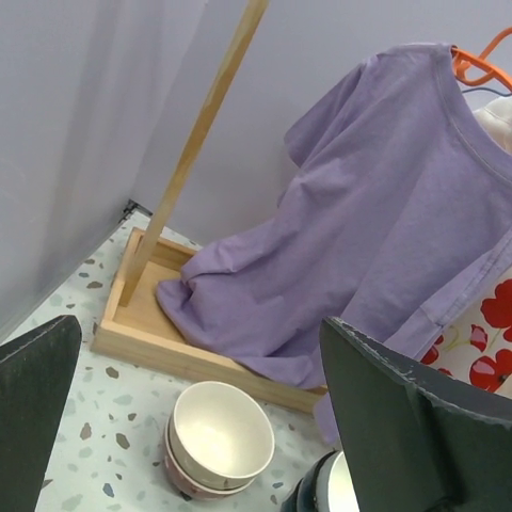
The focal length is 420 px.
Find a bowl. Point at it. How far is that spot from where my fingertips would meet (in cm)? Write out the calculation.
Where the fingertips would meet: at (199, 328), depth ≈ 14.8 cm
Bowl: at (221, 434), depth ≈ 48.8 cm
Ahead = object depth - fingertip depth = 48.8 - 14.8 = 34.0 cm
Right of the fingertips ≈ 0.7 cm
Down from the fingertips ≈ 18.2 cm
Total distance = √(ahead² + right² + down²) = √(34.0² + 0.7² + 18.2²) = 38.6 cm
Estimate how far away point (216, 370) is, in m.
0.563
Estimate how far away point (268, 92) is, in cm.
71.2
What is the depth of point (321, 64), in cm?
67.2
